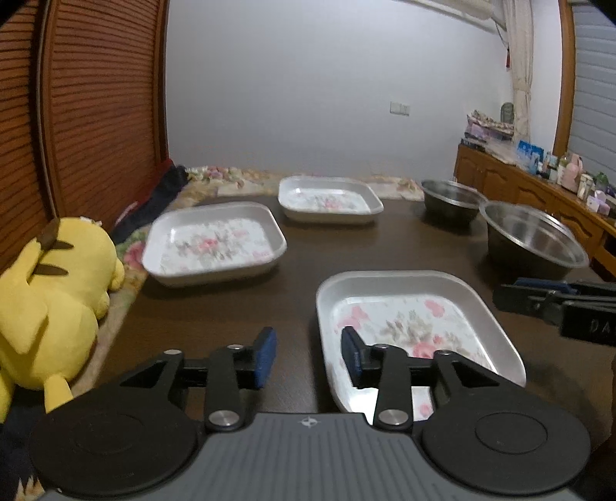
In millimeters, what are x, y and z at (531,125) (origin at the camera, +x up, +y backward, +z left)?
(1077, -1494, -1669)

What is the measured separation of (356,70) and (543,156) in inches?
57.97

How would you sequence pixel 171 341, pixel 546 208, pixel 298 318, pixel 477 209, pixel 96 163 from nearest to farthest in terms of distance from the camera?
pixel 171 341 → pixel 298 318 → pixel 477 209 → pixel 96 163 → pixel 546 208

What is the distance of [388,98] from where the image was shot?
182.4 centimetres

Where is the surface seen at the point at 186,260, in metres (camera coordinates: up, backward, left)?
(0.007, -0.279, 0.130)

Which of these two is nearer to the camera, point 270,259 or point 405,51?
point 270,259

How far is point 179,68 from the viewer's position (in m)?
1.567

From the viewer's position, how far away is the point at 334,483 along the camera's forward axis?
4.1 cm

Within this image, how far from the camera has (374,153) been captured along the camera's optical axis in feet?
6.769

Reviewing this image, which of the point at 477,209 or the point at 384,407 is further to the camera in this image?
the point at 477,209

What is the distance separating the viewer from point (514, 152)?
59.64 inches

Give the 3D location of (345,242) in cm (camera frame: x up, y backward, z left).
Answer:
(2.9, -33.5, -4.0)

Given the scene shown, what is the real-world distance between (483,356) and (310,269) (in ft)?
0.588

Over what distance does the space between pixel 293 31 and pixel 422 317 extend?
84.31 inches

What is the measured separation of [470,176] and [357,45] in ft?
4.296

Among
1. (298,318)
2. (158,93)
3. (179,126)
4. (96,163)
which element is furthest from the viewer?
(179,126)

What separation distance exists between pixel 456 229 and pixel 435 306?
0.711 ft

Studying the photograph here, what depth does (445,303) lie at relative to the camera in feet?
0.788

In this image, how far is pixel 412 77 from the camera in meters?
1.722

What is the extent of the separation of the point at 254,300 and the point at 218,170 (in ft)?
4.130

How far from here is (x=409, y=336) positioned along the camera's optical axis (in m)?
0.209

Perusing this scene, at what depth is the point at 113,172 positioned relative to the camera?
74.8cm

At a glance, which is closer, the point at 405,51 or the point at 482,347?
the point at 482,347
